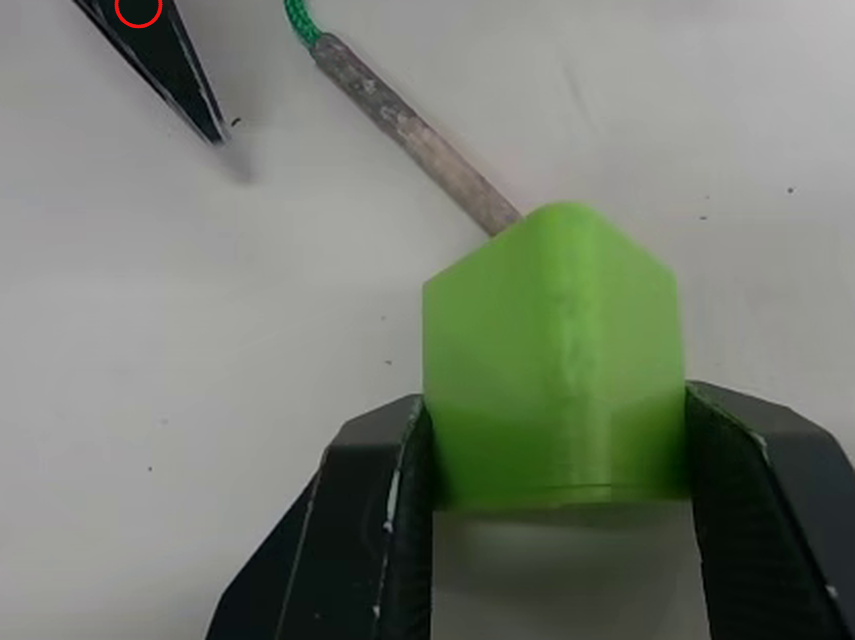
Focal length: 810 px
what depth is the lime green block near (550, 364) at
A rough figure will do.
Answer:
about 3 inches
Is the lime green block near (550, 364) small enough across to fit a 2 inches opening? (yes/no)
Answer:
yes
